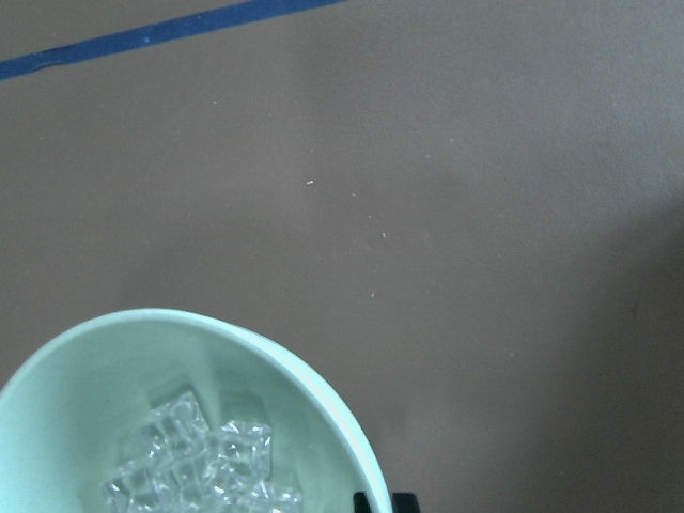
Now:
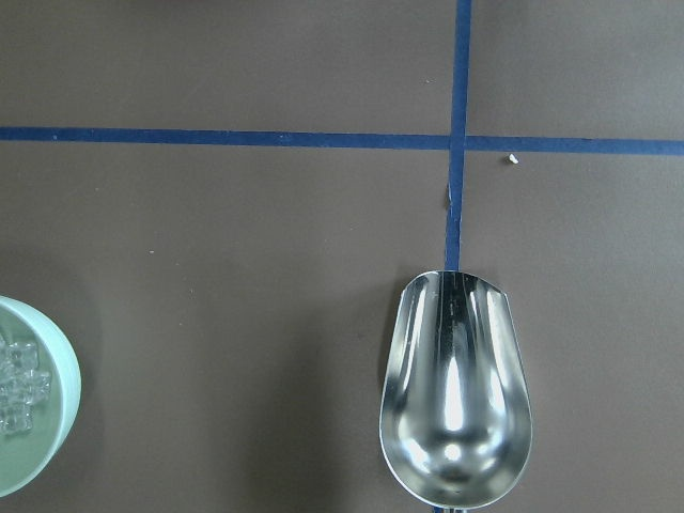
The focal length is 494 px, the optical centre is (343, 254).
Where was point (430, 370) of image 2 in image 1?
out of view
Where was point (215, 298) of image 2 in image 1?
[427, 241]
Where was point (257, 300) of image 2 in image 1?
[502, 233]
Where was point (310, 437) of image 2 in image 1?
[649, 474]
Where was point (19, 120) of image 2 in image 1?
[96, 28]
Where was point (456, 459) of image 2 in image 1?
out of view
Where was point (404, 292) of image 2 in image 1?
out of view
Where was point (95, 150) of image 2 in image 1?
[207, 44]
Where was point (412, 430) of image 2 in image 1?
out of view
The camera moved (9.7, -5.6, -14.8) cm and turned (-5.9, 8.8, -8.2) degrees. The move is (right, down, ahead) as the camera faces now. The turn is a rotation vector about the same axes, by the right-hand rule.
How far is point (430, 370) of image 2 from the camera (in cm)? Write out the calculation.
In image 1: out of view, so can't triangulate
Depth by eye ≈ 32.9 cm
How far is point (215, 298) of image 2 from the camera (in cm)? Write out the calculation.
In image 1: (427, 241)
Lens distortion: small
Corrected for the turn = (427, 241) rotated by (5.9, -8.8, 8.2) degrees = (355, 197)
Shift in x = 355 - 215 = 140 px
Pixels from centre = 355 - 343 = 12 px
Depth = (focal length * move right - pixels from centre * move ahead) / shift = (494 * 9.7 - 12 * (-14.8)) / 140 = (4791.8 - (-177.6)) / 140 = 4969.4 / 140 = 35.5 cm
